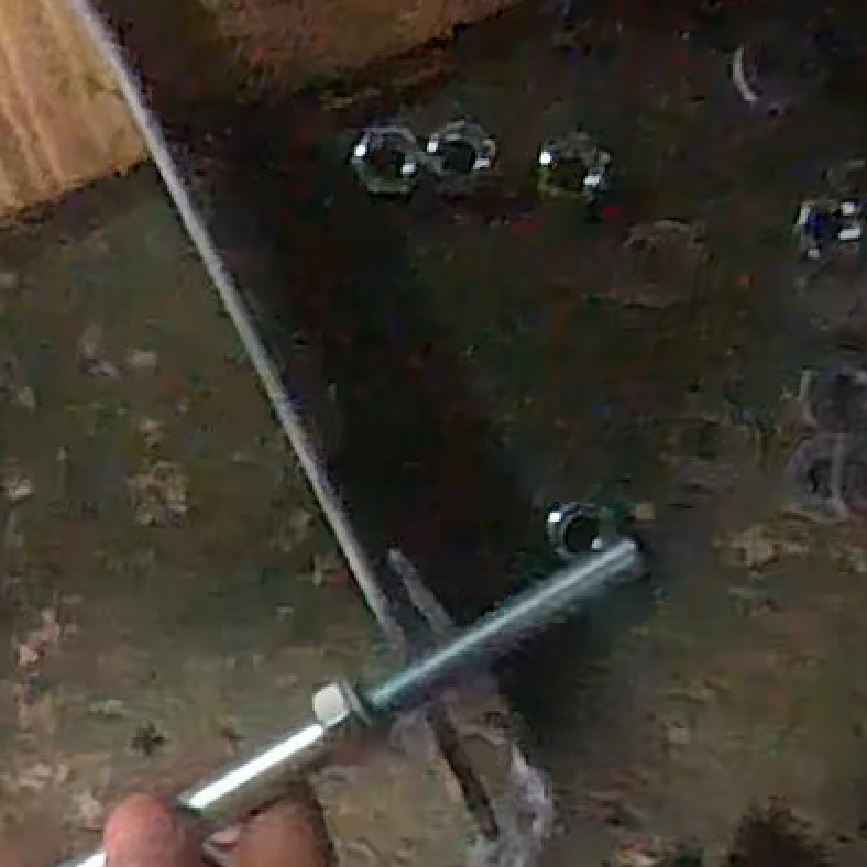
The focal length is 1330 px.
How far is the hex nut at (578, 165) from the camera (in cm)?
37.5
